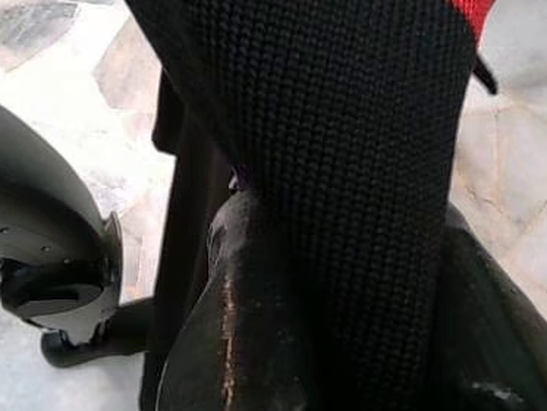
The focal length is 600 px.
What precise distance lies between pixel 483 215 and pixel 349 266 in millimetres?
807

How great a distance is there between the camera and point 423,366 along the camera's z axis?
0.058 m

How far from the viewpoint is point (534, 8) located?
98.7 cm

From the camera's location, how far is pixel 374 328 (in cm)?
5.9

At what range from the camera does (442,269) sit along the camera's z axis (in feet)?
0.207

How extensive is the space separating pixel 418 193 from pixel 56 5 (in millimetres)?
1074

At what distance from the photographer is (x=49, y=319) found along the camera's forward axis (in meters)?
0.466

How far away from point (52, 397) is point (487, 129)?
0.697 metres

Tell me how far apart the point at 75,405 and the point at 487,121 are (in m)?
0.688

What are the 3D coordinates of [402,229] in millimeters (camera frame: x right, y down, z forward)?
(13, 3, 60)

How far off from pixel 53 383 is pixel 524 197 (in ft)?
2.200

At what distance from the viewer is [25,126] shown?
354 millimetres

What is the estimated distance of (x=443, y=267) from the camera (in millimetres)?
63

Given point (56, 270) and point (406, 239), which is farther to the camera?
point (56, 270)

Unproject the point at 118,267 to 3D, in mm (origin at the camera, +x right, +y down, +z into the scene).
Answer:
(-122, 49, 464)

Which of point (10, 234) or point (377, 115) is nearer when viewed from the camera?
point (377, 115)

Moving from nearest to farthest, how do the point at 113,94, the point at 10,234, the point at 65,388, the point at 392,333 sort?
the point at 392,333 < the point at 10,234 < the point at 65,388 < the point at 113,94

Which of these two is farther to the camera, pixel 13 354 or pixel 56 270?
pixel 13 354

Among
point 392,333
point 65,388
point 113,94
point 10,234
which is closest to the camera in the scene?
point 392,333

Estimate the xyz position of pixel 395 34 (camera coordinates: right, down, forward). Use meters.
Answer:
(0.012, -0.017, 0.062)

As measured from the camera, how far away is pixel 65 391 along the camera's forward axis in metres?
0.715

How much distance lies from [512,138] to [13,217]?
2.402ft

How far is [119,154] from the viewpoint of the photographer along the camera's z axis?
2.811ft
